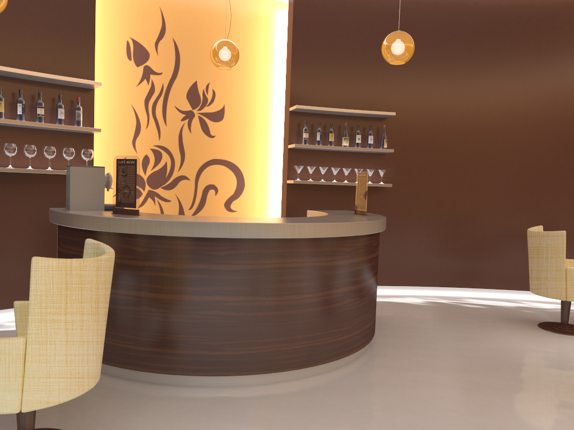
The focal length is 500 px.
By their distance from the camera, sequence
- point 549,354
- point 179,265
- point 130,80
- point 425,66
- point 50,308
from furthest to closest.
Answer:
point 425,66 > point 130,80 > point 549,354 > point 179,265 > point 50,308

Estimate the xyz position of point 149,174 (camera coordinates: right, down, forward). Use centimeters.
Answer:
(-167, -49, 605)

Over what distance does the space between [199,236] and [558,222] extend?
16.8 feet

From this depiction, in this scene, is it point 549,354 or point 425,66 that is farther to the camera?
point 425,66

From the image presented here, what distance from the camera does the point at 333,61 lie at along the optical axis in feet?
20.0

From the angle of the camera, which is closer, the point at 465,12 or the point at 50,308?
the point at 50,308

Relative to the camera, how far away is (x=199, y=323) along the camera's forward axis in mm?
3205

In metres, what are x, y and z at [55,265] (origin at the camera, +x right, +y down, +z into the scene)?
(-0.96, 0.21, 2.05)

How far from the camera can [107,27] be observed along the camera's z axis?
574 cm

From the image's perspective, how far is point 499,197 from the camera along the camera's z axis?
637 centimetres

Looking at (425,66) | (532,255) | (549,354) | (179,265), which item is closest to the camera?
(179,265)

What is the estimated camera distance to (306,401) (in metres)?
3.11

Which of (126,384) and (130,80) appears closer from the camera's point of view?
(126,384)

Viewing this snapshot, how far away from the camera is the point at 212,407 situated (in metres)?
2.98

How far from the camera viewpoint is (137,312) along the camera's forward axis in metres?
3.25

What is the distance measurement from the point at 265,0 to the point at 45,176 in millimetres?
3651

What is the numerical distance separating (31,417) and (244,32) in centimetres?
530

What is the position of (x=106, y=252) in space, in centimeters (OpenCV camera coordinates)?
(-90, 19, 247)

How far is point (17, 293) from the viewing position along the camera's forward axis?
4.69m

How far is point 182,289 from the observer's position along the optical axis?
10.5 ft

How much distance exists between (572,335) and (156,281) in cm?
399

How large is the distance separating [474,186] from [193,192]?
3.59 meters

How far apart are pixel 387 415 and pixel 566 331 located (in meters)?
2.89
